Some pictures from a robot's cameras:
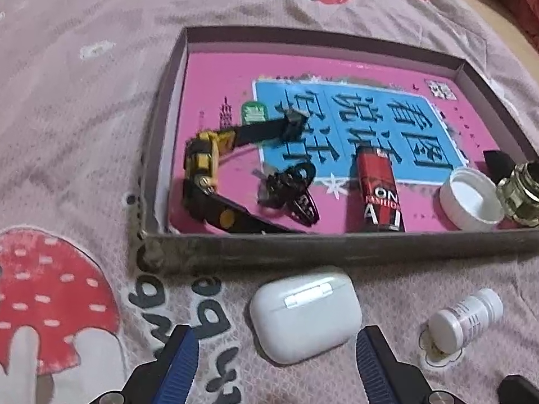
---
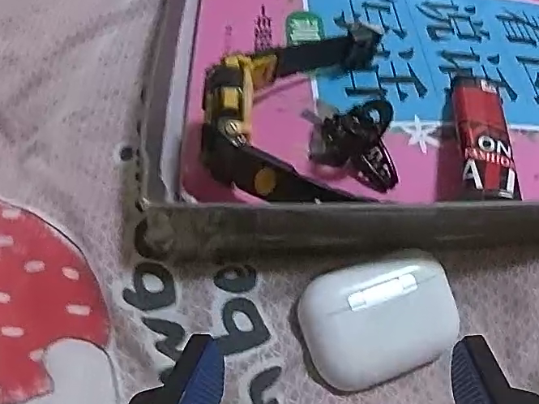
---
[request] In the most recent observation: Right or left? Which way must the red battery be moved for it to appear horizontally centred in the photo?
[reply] left
